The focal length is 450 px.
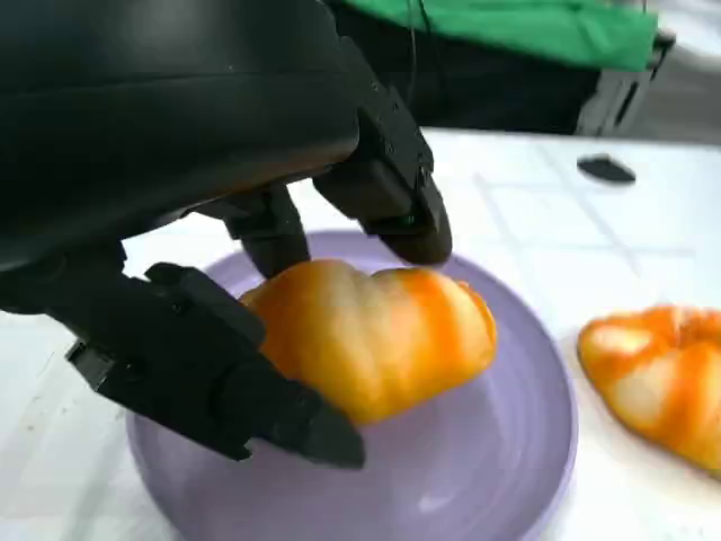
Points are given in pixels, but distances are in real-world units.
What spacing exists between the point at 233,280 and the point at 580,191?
0.329 metres

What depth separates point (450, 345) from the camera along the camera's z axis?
0.151 metres

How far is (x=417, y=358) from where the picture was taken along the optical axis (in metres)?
0.144

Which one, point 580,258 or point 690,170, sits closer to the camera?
point 580,258

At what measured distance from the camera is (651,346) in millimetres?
216

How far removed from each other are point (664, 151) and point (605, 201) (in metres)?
0.181

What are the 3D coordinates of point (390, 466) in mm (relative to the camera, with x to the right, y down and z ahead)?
(10, 83, 189)

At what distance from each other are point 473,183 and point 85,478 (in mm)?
354

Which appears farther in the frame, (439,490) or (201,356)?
(439,490)

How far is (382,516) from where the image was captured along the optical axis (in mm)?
173

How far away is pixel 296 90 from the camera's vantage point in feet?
0.242

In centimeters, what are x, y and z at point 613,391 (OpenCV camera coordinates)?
(12.2, 5.9, 21.7)

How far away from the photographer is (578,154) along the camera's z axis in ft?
1.571

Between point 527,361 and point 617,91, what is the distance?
0.605 metres

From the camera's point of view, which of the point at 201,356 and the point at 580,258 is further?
the point at 580,258

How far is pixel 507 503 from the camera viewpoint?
175 mm

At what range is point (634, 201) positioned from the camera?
408 millimetres

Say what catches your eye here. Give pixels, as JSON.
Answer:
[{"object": "golden-orange glazed bread roll", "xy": [379, 337]}]
